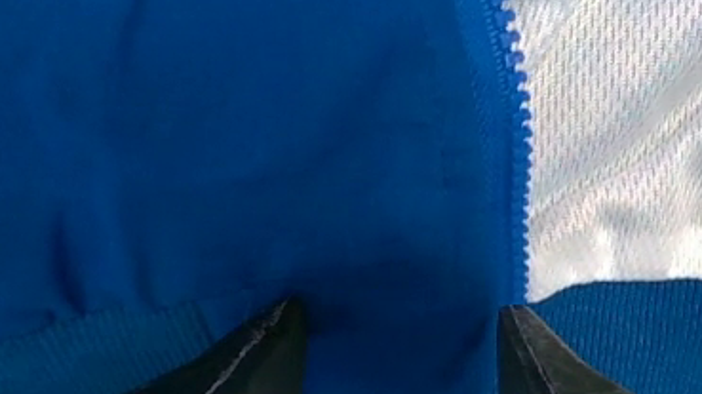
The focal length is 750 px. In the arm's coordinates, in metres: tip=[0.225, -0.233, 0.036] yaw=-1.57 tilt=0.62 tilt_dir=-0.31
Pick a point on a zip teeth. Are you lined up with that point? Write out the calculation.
Zip teeth: pixel (497, 0)
Where the gripper would land if lowered vertically: (396, 313)
Offset right in the picture: about 0.019 m
Offset up in the picture: about 0.060 m
Picture right, in the arm's axes = (cos(yaw), sin(yaw)) = (cos(-1.57), sin(-1.57)) = (0.001, -1.000)
Picture up, in the arm's axes = (-sin(yaw), cos(yaw)) = (1.000, 0.001)
Move = offset right * picture right + offset up * picture up = 0.019 * (0.001, -1.000) + 0.060 * (1.000, 0.001) = (0.060, -0.019) m
Target = tip + move = (0.225, -0.233) + (0.060, -0.019) = (0.285, -0.252) m
Length of the move = sqrt(0.060^2 + (-0.019)^2) = 0.063 m
Lined up (within 0.02 m)? 0.063 >= 0.02, so no
